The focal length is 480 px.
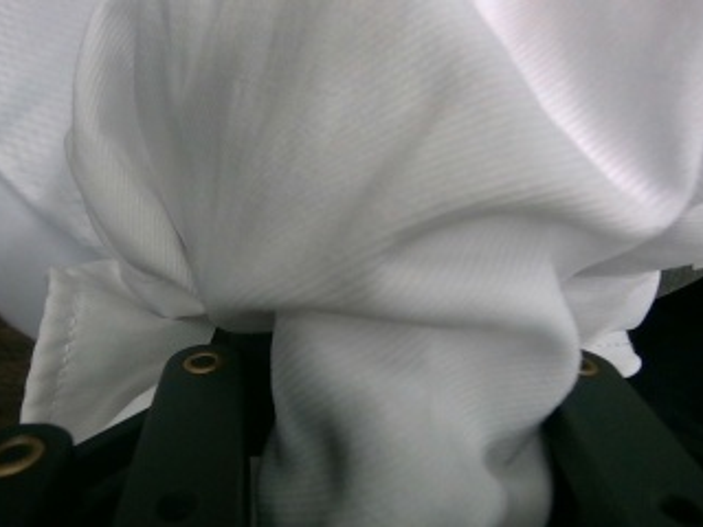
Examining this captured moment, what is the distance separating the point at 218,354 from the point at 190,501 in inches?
1.26

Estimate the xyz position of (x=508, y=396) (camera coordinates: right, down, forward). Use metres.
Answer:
(0.022, 0.019, 0.068)

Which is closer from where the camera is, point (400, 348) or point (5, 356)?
point (400, 348)

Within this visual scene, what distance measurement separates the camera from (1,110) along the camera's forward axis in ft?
0.859

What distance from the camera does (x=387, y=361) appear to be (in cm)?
6.8

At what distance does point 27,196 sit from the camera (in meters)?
0.257

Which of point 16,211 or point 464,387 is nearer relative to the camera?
point 464,387

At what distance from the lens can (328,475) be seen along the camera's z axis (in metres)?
0.070

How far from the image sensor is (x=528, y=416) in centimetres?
6.8

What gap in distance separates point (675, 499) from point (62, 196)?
296 millimetres

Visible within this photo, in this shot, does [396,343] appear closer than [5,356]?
Yes

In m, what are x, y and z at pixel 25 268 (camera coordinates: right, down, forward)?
(-0.181, 0.003, 0.250)

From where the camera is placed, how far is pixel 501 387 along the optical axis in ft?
0.224

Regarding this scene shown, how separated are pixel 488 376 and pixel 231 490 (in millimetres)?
38

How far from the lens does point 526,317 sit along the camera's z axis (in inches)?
2.63

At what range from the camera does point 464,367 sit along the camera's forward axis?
68 millimetres

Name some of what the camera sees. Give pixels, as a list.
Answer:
- white garment (376, 165)
